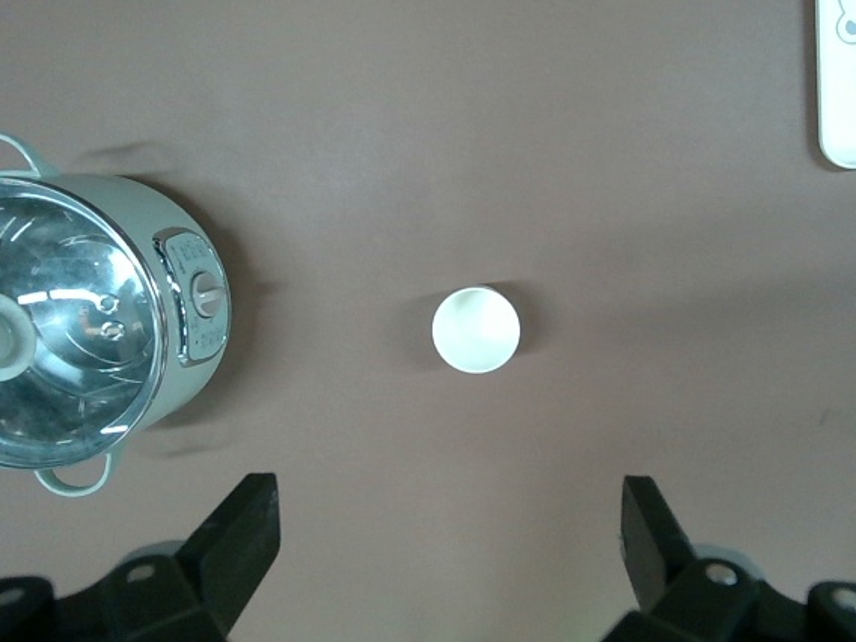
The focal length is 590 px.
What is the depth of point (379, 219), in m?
0.585
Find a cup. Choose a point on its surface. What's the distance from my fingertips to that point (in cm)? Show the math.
Where the fingertips would meet: at (450, 507), depth: about 16.4 cm
Cup: at (473, 324), depth: about 52.7 cm
Ahead = object depth - fingertip depth = 52.7 - 16.4 = 36.3 cm
Right of the fingertips: about -0.1 cm
Down from the fingertips: about -2.8 cm
Total distance = sqrt(ahead^2 + right^2 + down^2) = sqrt(36.3^2 + (-0.1)^2 + (-2.8)^2) = 36.4 cm
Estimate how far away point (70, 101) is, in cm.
57.0
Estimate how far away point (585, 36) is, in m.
0.554
